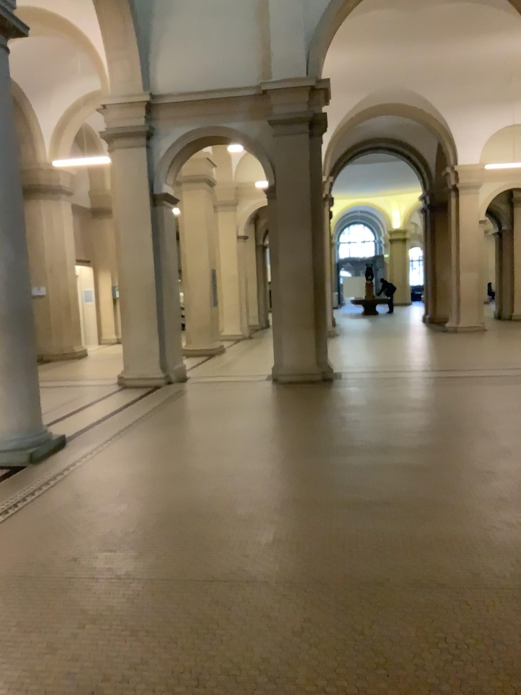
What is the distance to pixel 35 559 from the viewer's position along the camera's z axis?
11.2 ft

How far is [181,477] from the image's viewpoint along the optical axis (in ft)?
15.5

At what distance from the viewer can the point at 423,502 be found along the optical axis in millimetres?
4055

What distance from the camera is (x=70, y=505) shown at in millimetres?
4242

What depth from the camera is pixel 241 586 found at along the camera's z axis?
9.90ft

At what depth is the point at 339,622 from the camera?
2.67 m

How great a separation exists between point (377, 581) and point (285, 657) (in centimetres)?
76

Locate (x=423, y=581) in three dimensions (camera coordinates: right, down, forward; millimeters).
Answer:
(846, 1244, 3000)

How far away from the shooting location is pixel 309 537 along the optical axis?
11.7ft

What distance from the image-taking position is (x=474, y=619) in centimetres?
266

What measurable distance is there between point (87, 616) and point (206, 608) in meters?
0.57

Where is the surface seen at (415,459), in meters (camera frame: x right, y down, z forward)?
(1.33, 1.01, 4.95)

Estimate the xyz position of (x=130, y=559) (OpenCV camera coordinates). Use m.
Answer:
(-0.75, 1.27, 3.36)

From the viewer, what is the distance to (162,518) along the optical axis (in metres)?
3.92
